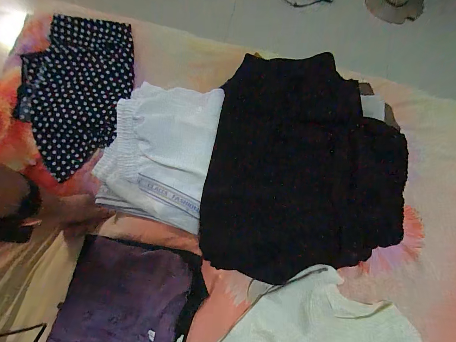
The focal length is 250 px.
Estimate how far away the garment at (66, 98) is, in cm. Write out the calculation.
Endpoints: (62, 14), (62, 183)
True size: about 35.7 cm
Size in pixels = 183 - 14 = 169 px
Depth = focal length * true size / size in pixels = 250 * 35.7 / 169 = 52.8 cm
